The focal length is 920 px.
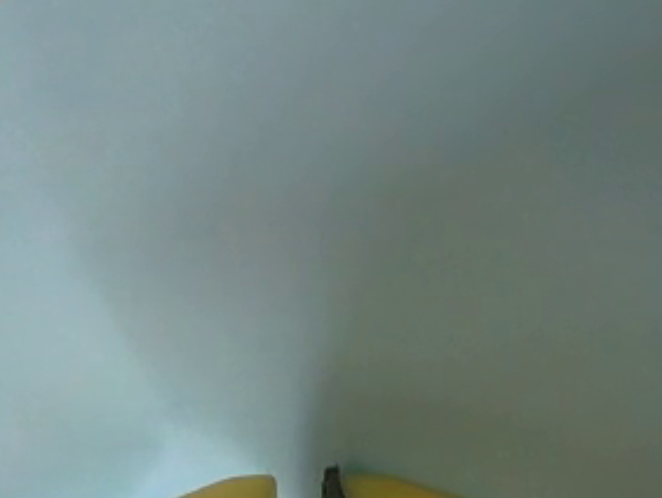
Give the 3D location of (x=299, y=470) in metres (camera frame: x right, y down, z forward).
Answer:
(-0.003, 0.023, 0.098)

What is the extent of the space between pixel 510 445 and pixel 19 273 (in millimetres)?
60

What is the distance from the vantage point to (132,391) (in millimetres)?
109

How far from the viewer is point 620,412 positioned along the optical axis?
2.75 inches

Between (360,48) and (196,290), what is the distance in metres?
0.034

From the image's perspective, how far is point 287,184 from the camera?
82 mm

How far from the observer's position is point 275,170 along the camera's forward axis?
0.082 m

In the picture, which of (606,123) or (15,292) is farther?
(15,292)

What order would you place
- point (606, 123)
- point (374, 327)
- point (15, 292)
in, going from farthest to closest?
point (15, 292)
point (374, 327)
point (606, 123)

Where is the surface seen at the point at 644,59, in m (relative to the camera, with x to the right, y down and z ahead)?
(0.021, -0.012, 0.060)

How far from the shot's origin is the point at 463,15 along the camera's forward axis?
0.066 meters

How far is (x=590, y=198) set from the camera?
0.065 meters

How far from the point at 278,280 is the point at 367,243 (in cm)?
1.2

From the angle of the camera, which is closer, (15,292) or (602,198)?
(602,198)

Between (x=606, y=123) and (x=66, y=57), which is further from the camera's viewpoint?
(x=66, y=57)

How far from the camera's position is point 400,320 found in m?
0.081

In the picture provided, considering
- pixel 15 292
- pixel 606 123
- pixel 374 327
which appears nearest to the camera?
pixel 606 123

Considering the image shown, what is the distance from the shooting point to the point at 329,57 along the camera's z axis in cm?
7.4

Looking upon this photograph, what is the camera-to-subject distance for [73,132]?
0.302 feet

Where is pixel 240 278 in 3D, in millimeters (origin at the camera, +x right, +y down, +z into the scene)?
(-9, 3, 90)
